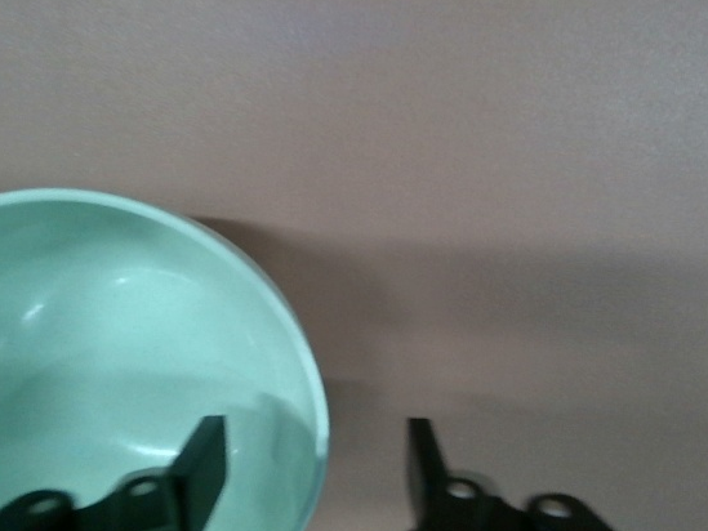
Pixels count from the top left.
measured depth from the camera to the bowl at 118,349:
18.6 cm
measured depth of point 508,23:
16.6 cm
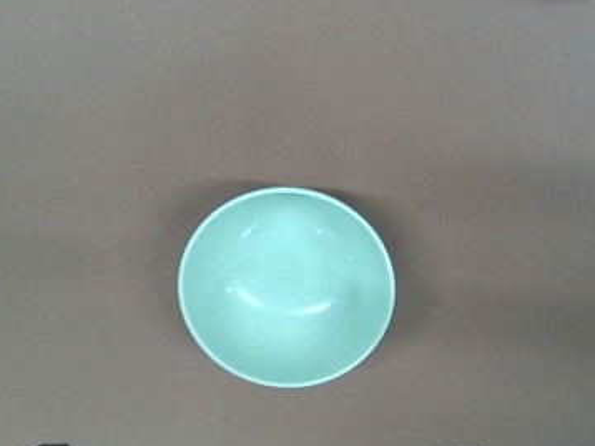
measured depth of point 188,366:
48.3 cm
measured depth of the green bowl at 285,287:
45.4 cm
